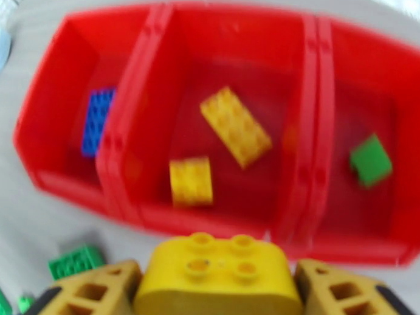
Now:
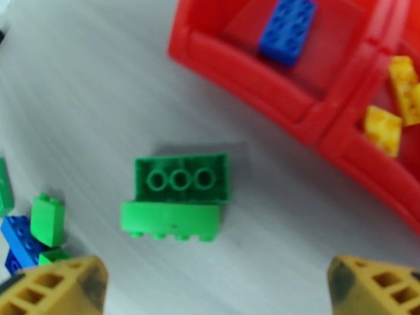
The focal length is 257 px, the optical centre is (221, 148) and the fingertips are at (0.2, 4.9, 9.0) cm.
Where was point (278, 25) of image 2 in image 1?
[92, 128]
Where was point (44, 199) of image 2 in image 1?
[23, 299]
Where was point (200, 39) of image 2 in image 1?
[44, 175]
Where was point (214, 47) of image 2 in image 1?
[49, 179]
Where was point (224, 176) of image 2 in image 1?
[89, 261]
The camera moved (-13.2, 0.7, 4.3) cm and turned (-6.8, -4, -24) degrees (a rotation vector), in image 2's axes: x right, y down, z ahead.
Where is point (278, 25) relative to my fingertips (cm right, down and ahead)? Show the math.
In image 1: (92, 128)
Lens distortion: too large to triangulate
Estimated depth ~ 17.7 cm
Right of the camera ~ 4.5 cm
Down from the camera ~ -9.6 cm
From the fingertips = (right, down, depth) - fingertips = (4.5, -9.6, 17.7) - (0.2, 4.9, 9.0) = (4.3, -14.5, 8.7) cm
Is that point where the fingertips would close? no
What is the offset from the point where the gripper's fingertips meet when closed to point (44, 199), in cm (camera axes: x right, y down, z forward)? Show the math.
In image 1: (23, 299)
Lens distortion: too large to triangulate
Estimated depth ~ 18.1 cm
Right of the camera ~ -15.8 cm
Down from the camera ~ 4.5 cm
From the fingertips = (right, down, depth) - fingertips = (-15.8, 4.5, 18.1) - (0.2, 4.9, 9.0) = (-16.0, -0.4, 9.1) cm
Is that point where the fingertips would close? no
